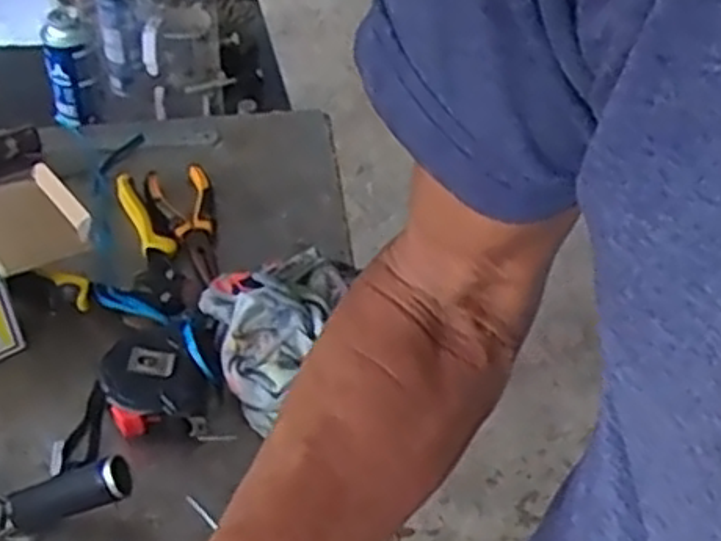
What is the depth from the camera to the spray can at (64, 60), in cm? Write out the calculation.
Edge pixels: (59, 6), (80, 127)
Physical size parallel to the image plane ≈ 15.1 cm
Apparent size = √((80 - 59)² + (127 - 6)²) = 123 px
Focal length ≈ 930 px
Distance from the camera = focal length × physical size / apparent size = 930 × 15.1 / 123 = 114.2 cm
